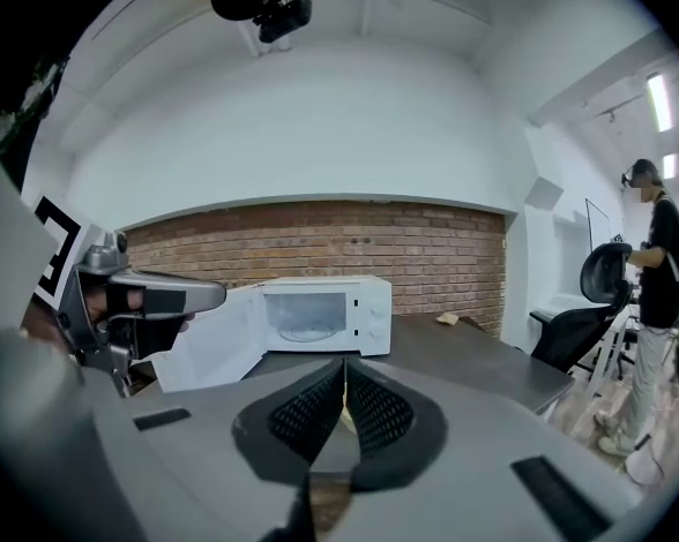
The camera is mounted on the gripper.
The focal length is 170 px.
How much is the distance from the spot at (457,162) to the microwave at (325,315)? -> 1136mm
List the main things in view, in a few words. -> Microwave, table, grippers, brick wall, office chair, person
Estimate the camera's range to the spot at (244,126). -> 782mm
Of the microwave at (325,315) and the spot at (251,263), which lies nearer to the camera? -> The microwave at (325,315)
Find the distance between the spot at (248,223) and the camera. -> 943mm
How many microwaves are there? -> There is one microwave.
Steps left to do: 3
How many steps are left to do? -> There are 3 steps left to do.
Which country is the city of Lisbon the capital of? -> Lisbon is the capital of Portugal.
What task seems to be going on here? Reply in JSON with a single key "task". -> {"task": "using hand-held grippers to open or close a microwave door"}
